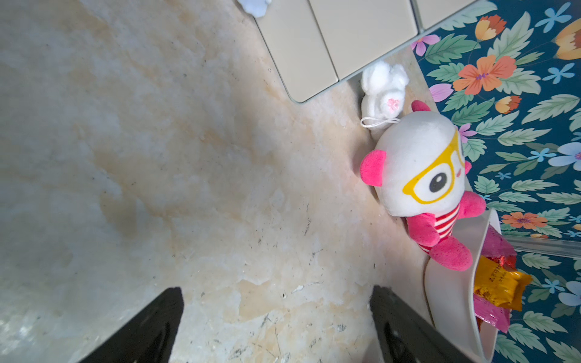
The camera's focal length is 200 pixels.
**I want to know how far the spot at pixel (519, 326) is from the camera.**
59.7 cm

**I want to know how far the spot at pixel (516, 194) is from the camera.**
55.3 cm

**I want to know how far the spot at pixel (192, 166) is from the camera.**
14.4 cm

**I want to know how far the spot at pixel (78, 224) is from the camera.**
11.0 cm

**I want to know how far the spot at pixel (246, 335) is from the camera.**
15.9 cm

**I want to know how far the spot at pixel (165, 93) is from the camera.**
13.8 cm

